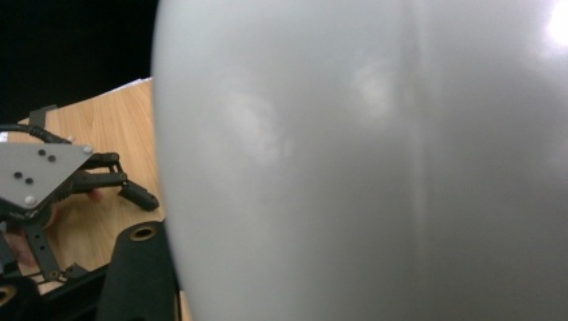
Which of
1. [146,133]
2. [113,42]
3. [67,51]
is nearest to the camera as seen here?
[146,133]

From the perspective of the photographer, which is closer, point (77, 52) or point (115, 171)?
point (115, 171)

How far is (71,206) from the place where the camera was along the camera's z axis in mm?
326

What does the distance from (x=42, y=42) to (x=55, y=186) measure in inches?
41.02

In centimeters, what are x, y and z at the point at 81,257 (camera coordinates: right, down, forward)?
(-20.3, 9.8, 29.0)

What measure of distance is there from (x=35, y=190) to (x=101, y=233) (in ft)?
0.40

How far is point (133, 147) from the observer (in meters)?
0.38

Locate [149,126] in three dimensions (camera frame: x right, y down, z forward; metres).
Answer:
(-0.188, -0.047, 0.407)

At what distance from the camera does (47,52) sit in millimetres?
967

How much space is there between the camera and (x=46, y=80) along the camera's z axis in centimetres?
101.2

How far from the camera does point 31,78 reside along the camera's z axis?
98.0 centimetres

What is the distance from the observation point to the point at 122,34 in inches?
42.04

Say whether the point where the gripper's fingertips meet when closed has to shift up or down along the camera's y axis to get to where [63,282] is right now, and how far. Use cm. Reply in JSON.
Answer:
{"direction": "down", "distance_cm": 9.6}

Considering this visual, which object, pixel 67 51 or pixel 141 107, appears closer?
pixel 141 107

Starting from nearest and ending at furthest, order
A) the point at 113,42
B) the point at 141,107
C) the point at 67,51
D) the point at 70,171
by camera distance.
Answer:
the point at 70,171
the point at 141,107
the point at 67,51
the point at 113,42

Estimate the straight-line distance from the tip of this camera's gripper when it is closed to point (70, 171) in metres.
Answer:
0.20

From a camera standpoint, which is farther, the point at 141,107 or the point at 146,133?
the point at 141,107

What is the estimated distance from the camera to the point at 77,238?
0.30 m

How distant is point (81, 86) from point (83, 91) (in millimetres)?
24

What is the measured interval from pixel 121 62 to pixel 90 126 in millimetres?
869

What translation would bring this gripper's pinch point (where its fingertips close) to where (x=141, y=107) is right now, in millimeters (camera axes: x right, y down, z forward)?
(-220, -85, 319)

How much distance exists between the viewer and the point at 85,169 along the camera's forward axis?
0.28 metres

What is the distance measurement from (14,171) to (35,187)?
1.6 centimetres

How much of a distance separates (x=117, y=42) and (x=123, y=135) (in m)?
0.89

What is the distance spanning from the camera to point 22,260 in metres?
0.24

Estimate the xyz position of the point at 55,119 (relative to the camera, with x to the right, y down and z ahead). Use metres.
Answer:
(-0.328, -0.058, 0.416)
